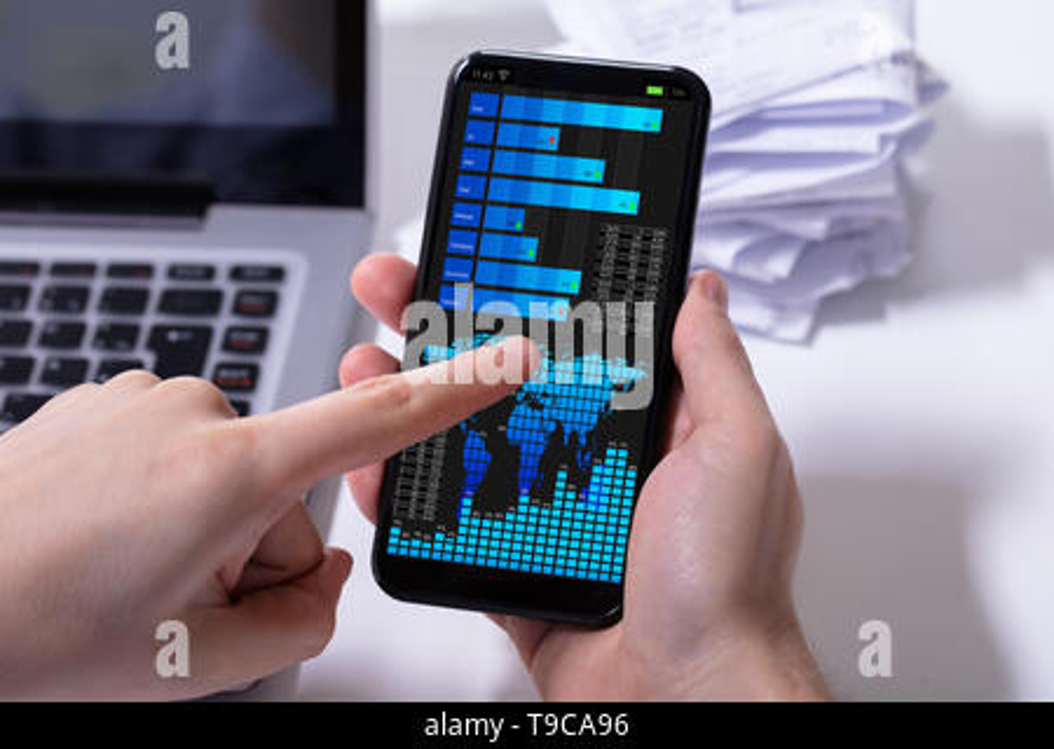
<question>check: width of the black smartphone < 5.4 in?</question>
<answer>Yep.</answer>
<question>I'm curious how long the black smartphone is. (in inches)</question>
<answer>Approximately 5.7 in.</answer>
